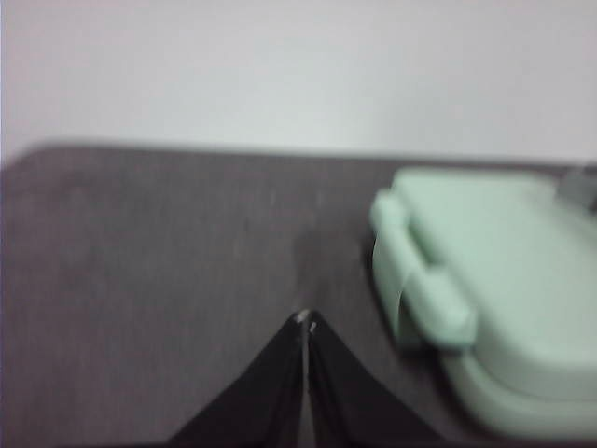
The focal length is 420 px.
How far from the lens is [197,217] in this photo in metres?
0.48

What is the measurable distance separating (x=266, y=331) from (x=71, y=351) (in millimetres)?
136

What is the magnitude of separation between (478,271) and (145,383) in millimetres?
223

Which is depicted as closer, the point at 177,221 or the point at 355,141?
the point at 177,221

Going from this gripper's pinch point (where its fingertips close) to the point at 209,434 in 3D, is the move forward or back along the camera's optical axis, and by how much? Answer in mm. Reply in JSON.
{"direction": "back", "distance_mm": 54}

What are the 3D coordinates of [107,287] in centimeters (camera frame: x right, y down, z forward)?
(-16.7, 5.3, 36.0)

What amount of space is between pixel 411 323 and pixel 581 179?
18.5 cm

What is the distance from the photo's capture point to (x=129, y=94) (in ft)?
2.16

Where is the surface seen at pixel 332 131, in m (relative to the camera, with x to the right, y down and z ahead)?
(0.046, -0.158, 0.715)

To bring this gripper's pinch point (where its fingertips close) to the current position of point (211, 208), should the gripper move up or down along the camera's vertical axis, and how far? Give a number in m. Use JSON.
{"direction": "up", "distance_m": 0.049}

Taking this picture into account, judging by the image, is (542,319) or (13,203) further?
(13,203)

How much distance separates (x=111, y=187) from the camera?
539 millimetres

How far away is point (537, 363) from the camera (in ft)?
0.66

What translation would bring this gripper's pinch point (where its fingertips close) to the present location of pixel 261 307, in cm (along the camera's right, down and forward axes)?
(-3.7, 3.9, 22.7)

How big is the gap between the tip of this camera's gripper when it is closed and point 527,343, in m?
0.14

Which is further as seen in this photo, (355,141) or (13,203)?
(355,141)

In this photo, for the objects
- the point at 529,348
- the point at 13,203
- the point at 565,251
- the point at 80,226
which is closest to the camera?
the point at 529,348

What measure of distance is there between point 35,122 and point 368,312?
614 mm

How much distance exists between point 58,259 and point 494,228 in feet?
1.23

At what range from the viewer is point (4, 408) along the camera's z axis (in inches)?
9.94

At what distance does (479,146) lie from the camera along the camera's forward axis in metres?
0.75

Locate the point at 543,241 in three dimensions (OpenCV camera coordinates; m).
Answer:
(0.165, 0.012, 0.296)

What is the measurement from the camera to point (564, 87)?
70.8cm

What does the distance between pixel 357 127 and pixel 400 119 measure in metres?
0.07

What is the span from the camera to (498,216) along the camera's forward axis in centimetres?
33.0

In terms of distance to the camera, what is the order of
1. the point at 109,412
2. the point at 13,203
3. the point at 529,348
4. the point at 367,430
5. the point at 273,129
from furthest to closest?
the point at 273,129 > the point at 13,203 > the point at 109,412 > the point at 529,348 > the point at 367,430

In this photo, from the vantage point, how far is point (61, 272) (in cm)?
37.4
